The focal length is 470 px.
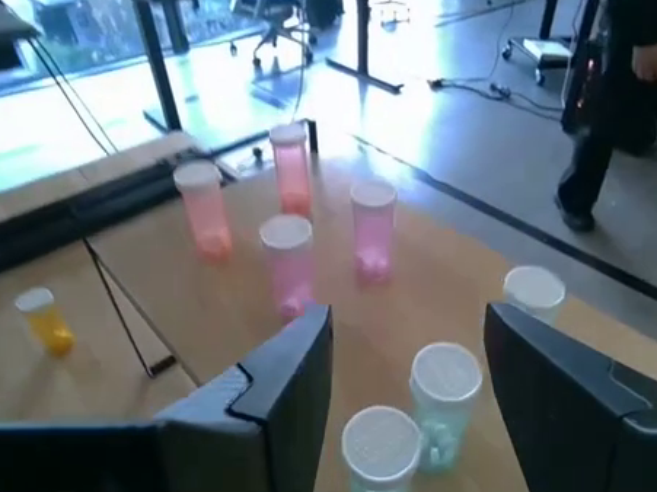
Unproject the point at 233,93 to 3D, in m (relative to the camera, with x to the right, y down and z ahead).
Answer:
(-0.606, -0.989, 3.120)

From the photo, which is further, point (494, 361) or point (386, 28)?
point (386, 28)

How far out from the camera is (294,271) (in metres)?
0.252

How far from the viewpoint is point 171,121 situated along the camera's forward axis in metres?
2.631

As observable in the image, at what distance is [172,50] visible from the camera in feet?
12.038

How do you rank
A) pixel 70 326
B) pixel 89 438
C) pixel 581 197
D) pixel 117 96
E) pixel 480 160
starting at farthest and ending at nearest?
pixel 117 96 > pixel 480 160 > pixel 581 197 > pixel 70 326 > pixel 89 438

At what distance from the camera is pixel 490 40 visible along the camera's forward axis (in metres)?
3.751

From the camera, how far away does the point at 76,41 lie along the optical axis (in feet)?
10.956

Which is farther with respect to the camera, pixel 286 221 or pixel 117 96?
pixel 117 96

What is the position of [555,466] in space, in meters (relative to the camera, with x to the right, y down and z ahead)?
(0.037, 0.036, 0.073)

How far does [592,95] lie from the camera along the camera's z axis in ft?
7.658

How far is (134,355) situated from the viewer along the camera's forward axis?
0.452 m

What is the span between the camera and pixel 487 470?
0.673 feet

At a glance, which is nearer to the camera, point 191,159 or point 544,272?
point 544,272

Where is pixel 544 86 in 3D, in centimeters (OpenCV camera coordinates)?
(142.9, -105.7, 299.1)

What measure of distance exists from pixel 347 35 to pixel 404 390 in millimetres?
3896

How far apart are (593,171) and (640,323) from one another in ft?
1.969

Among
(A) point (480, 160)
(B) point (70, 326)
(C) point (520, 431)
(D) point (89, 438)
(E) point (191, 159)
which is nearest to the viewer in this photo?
(D) point (89, 438)

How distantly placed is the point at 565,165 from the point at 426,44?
6.360 ft

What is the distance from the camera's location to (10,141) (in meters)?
2.735

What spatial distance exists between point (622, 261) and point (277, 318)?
1.838 m

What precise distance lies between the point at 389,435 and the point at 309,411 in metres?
0.086

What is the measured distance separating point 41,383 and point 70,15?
3547mm
